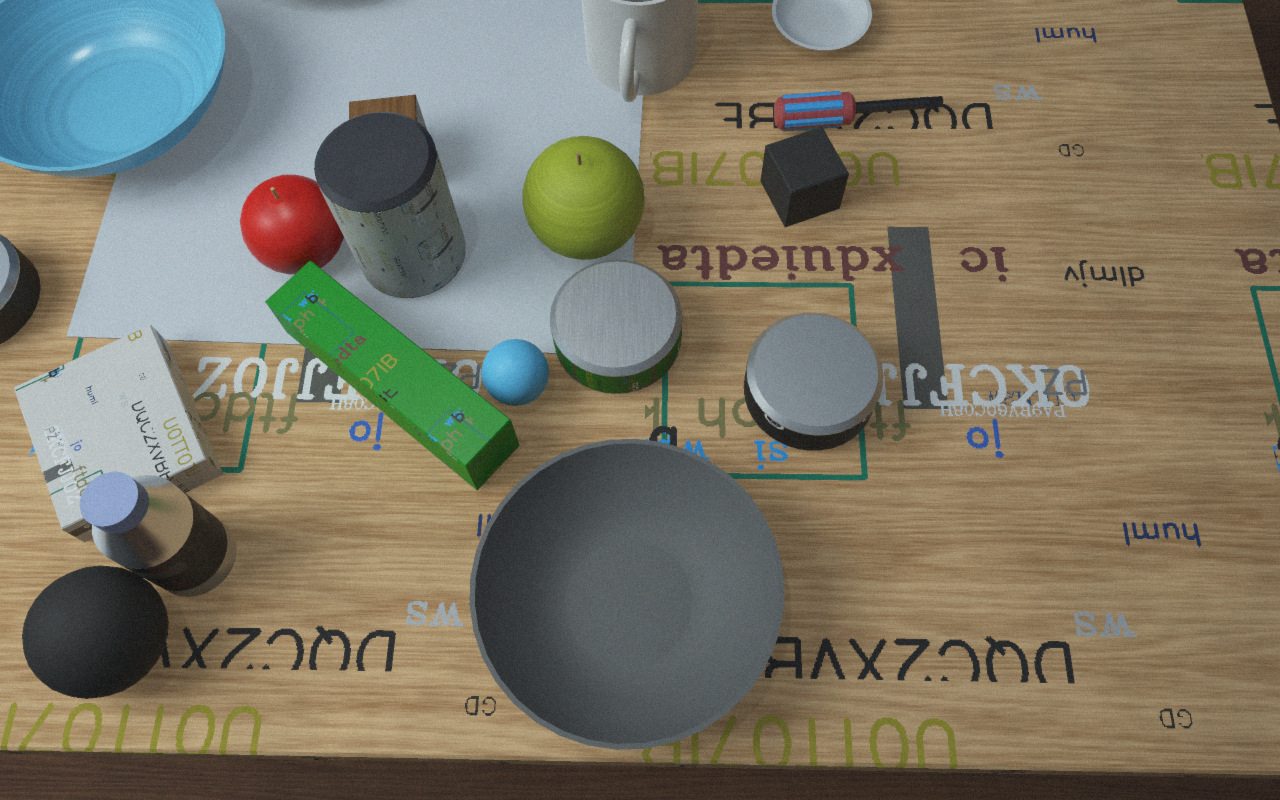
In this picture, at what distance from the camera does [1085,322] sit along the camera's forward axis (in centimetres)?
69.4

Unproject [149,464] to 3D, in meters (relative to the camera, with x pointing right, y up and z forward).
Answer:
(-0.300, -0.039, 0.635)

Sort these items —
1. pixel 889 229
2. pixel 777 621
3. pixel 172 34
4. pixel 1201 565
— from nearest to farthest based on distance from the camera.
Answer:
pixel 777 621 → pixel 1201 565 → pixel 889 229 → pixel 172 34

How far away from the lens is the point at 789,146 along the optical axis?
0.706 m

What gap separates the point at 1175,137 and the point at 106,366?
754 mm

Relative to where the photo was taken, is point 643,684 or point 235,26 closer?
point 643,684

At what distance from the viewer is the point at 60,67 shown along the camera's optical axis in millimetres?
786

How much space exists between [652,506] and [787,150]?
0.857 feet

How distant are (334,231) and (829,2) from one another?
41.9 centimetres

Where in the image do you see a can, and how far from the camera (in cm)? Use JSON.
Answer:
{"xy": [616, 326], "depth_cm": 65.9}

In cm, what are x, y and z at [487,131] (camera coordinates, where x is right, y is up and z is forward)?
(-11.3, 19.8, 76.7)

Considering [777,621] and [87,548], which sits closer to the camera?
[777,621]

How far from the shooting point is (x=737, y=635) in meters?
0.594

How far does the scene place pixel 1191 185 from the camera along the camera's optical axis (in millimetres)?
737

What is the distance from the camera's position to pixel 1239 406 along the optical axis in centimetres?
66.7

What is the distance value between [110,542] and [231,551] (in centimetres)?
8.8

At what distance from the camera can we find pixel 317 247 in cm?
68.3

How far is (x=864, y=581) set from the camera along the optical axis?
625 millimetres

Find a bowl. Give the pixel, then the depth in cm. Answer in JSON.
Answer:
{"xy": [104, 81], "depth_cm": 78.9}
